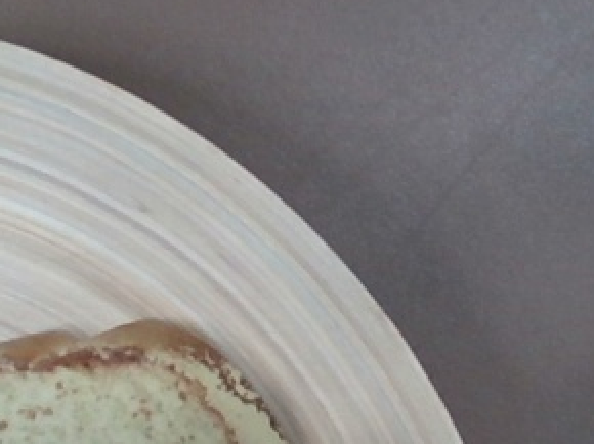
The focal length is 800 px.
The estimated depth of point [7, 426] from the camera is 15.7 cm.
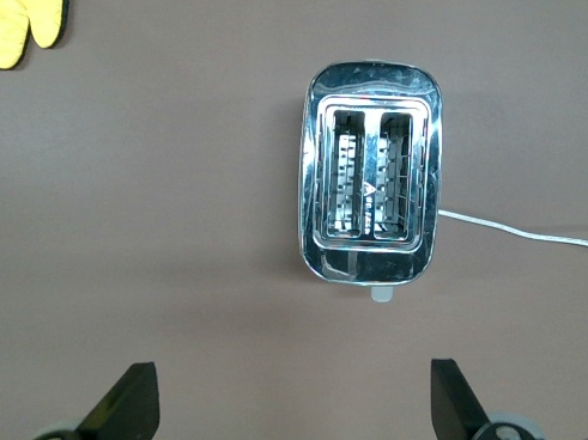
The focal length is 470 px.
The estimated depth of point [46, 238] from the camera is 73.9 cm.
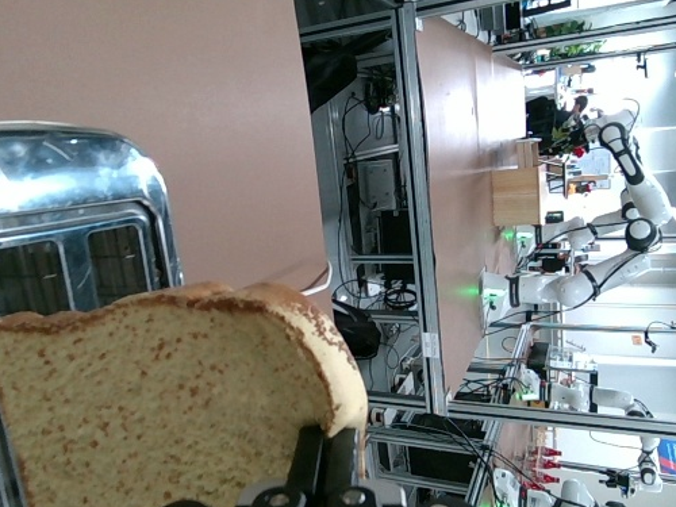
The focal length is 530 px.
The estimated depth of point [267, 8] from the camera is 75.2 cm.
